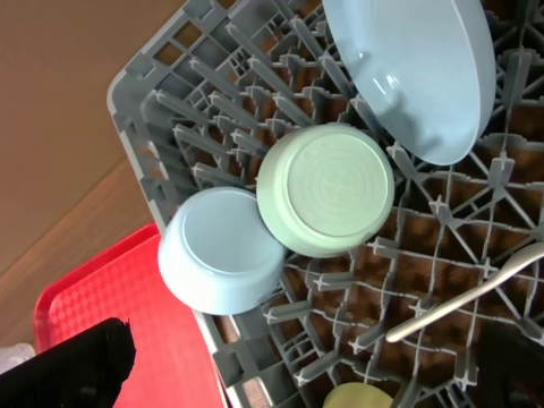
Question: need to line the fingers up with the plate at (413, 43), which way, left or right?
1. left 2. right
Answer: 2

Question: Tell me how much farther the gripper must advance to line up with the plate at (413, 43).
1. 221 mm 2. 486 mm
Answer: 1

